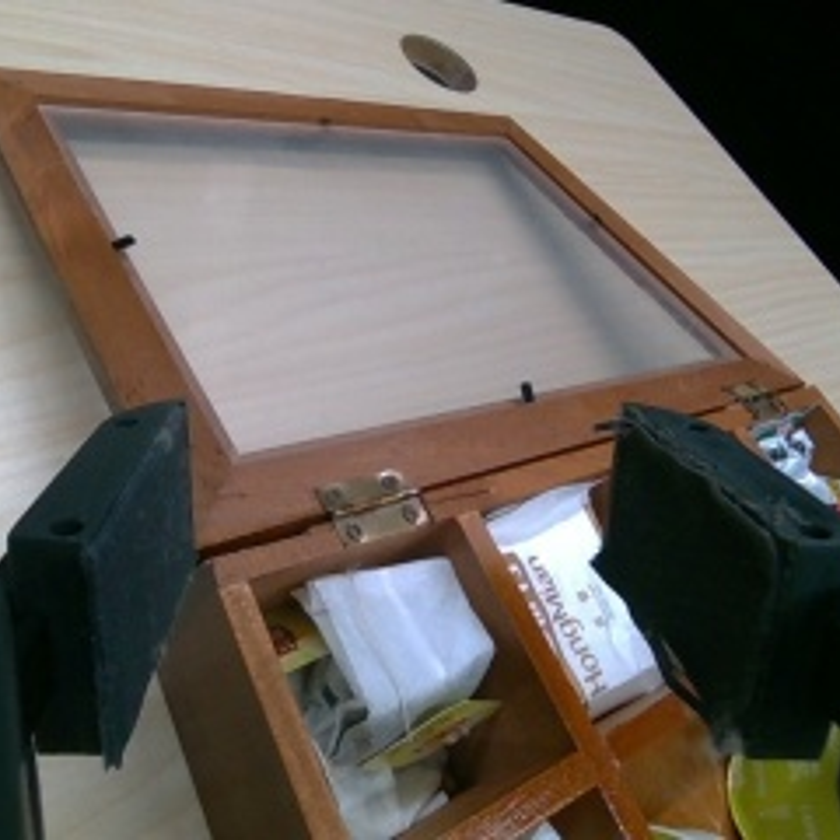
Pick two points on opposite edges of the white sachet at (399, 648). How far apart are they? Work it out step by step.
Actual span ~ 3.4 cm
Edge pixels: (382, 567), (415, 721)
Span in the image = sqrt((415 - 382)**2 + (721 - 567)**2) = 157 px
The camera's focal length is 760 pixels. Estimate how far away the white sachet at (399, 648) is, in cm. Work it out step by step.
Depth = focal length * actual span / span in the image = 760 * 3.4 / 157 = 16.5 cm
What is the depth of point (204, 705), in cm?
15.7
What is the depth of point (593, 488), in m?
0.215
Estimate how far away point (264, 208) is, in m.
0.289
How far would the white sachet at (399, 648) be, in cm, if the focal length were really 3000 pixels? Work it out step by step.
Depth = focal length * actual span / span in the image = 3000 * 3.4 / 157 = 65.0 cm
